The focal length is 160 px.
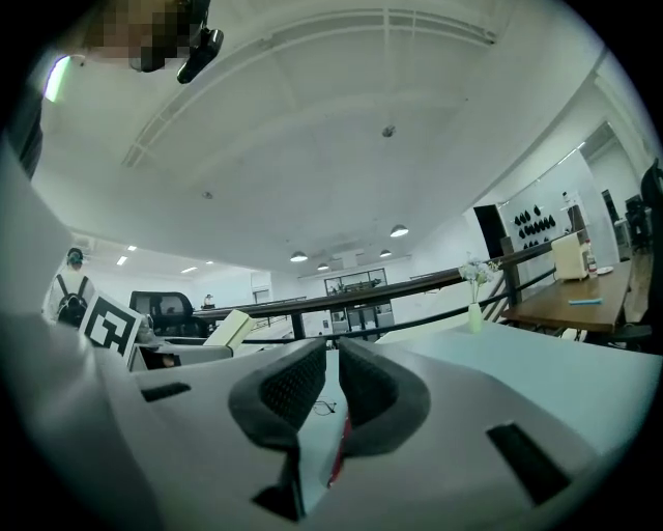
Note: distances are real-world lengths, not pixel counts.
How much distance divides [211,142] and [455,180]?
439.5cm

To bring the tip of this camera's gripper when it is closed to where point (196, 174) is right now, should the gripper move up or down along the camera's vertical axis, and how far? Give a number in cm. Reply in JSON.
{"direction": "up", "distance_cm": 155.9}

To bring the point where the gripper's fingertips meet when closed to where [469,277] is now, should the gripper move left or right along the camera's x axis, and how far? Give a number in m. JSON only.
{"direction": "right", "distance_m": 0.544}

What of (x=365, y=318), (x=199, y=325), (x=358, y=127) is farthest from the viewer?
(x=365, y=318)

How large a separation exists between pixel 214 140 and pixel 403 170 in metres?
3.759

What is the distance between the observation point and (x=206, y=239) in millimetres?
3079

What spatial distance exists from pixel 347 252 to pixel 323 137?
4.829 metres

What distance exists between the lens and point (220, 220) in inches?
115.37

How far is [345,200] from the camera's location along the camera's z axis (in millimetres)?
3915

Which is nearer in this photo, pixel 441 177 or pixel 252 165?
pixel 252 165

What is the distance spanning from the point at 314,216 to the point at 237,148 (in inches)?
103.39

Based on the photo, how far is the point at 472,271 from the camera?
47.4cm

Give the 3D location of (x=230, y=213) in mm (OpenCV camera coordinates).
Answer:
(-2170, -1066, 2982)

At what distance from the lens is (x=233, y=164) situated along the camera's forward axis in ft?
7.191

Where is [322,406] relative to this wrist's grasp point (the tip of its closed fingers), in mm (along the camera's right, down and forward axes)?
(-12, 315, 209)

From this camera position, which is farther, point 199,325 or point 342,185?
point 342,185

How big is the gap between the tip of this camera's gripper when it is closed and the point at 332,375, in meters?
0.507

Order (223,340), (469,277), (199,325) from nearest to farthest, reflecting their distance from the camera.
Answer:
(223,340) < (469,277) < (199,325)

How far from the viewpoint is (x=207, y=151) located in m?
1.787

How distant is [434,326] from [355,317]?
7.335 m

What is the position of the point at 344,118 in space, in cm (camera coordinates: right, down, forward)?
(22.6, -229.1, 197.2)

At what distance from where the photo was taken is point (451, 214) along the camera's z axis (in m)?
2.921

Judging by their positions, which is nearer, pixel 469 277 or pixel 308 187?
pixel 469 277

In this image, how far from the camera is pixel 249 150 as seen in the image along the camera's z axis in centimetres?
210.3

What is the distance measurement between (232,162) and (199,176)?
0.654 metres

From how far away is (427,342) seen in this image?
55.9 centimetres

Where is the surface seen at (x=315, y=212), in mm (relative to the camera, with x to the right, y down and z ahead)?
(-408, -1373, 4157)
